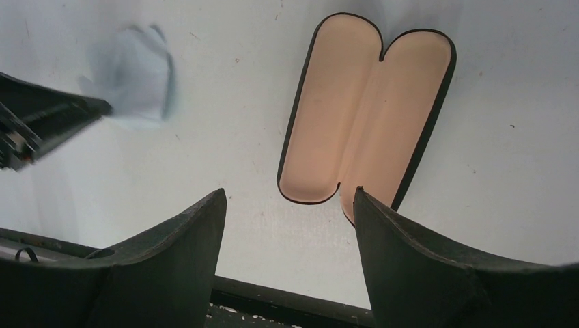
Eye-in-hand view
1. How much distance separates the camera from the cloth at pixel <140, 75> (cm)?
~34.6 cm
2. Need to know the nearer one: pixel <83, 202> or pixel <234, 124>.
Pixel <234, 124>
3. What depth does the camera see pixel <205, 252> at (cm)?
~11.2 cm
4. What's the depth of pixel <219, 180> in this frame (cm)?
~33.1 cm
